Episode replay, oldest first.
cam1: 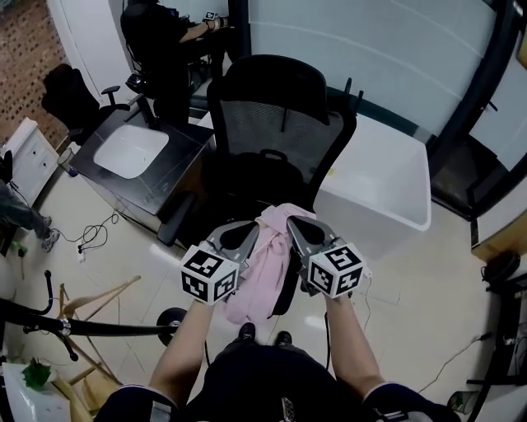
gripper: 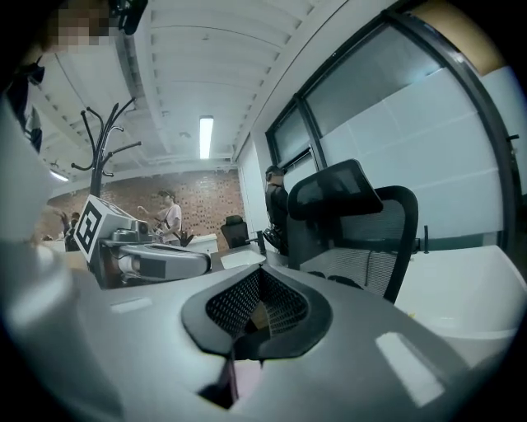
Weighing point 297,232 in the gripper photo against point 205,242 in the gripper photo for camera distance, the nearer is point 297,232 in the gripper photo.
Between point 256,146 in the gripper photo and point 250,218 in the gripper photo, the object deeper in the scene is point 250,218 in the gripper photo.
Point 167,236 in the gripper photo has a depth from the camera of 1.7 m.
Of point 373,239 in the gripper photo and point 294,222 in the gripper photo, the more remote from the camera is point 294,222 in the gripper photo.
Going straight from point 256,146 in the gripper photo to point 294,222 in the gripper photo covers 2.0 m.
